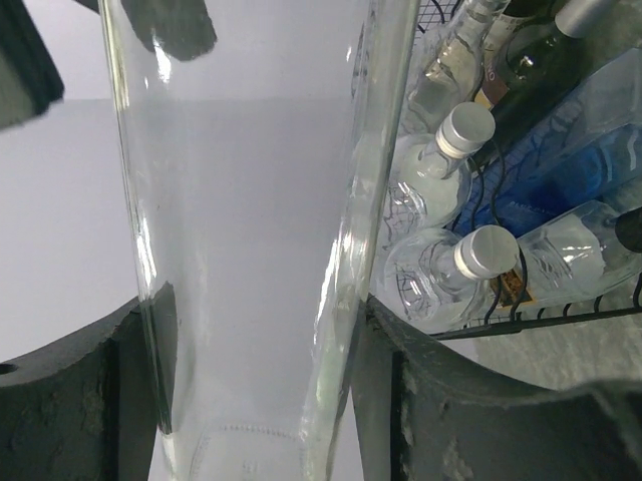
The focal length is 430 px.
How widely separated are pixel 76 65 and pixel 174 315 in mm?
739

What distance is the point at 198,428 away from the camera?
128mm

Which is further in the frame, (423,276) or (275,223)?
(423,276)

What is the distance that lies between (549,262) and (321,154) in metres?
0.306

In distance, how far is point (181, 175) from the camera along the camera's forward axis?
102 mm

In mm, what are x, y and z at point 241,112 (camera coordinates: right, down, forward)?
(-19, -30, 100)

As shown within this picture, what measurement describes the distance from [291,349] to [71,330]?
1.923 feet

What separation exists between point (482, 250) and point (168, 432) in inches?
9.08

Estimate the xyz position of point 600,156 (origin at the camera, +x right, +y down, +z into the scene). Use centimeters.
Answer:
(20.6, -6.2, 34.0)

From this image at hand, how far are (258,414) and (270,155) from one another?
0.256 feet

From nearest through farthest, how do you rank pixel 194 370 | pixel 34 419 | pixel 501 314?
pixel 34 419
pixel 194 370
pixel 501 314

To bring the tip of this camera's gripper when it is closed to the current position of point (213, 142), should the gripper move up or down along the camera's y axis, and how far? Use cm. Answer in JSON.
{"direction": "up", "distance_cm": 4.2}

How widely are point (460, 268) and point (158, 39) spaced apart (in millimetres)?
271

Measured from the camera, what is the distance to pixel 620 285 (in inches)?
14.25

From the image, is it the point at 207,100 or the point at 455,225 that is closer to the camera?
the point at 207,100

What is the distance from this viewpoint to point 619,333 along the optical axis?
1.309 ft

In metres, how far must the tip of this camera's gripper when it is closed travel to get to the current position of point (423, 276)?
0.251

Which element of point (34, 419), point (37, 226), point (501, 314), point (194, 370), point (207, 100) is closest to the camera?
point (34, 419)

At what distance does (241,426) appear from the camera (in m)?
0.131

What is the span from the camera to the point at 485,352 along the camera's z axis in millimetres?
618

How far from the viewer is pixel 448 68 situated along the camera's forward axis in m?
0.371

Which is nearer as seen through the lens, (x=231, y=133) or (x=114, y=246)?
(x=231, y=133)

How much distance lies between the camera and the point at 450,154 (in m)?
0.343

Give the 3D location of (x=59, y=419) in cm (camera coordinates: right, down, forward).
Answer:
(-4.1, 2.8, 6.4)

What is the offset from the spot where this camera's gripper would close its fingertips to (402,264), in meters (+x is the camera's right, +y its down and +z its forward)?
(0.094, 0.003, 0.259)

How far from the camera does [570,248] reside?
354 millimetres

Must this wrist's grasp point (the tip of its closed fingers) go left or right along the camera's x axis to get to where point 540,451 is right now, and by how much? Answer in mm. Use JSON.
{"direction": "right", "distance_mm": 46}
